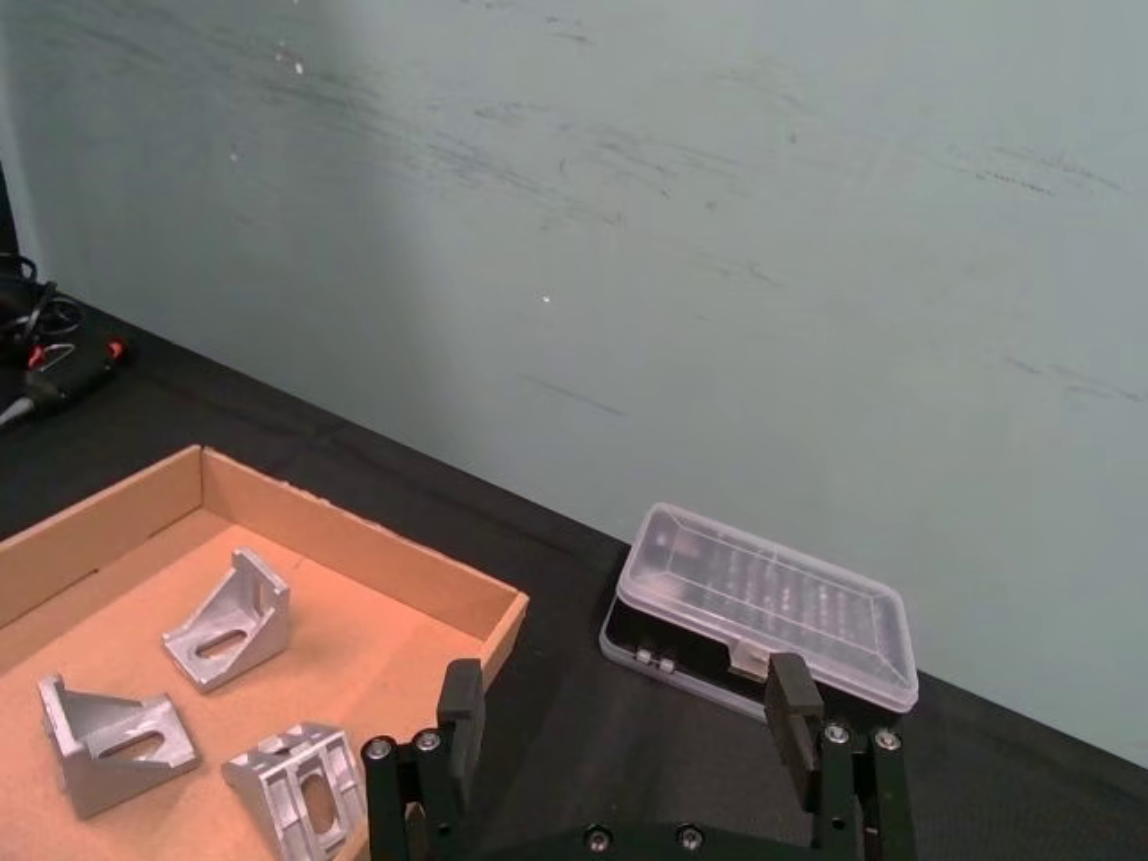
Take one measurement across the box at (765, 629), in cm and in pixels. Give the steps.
True size ≈ 15.4 cm
Opposite edges: (620, 575), (917, 687)
Size in the image = sqrt((917 - 620)^2 + (687 - 575)^2) = 317 px
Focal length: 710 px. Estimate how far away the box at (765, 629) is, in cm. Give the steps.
Depth = focal length * true size / size in the image = 710 * 15.4 / 317 = 34.5 cm
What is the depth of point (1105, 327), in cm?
54.7
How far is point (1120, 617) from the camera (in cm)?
63.2
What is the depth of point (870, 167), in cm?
56.2
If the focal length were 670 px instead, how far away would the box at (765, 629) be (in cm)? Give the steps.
Depth = focal length * true size / size in the image = 670 * 15.4 / 317 = 32.5 cm
